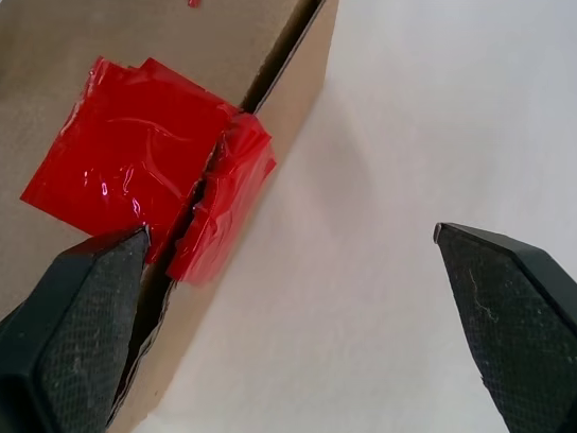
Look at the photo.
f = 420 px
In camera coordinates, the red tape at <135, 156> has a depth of 0.100 metres.
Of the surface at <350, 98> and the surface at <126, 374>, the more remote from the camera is the surface at <350, 98>.
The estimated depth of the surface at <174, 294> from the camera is 0.110 metres.
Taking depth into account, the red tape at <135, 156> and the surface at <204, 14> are 0.048 metres apart.
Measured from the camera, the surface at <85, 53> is 0.114 metres away.
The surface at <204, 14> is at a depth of 0.116 metres.
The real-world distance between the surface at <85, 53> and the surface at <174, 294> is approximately 0.071 metres.
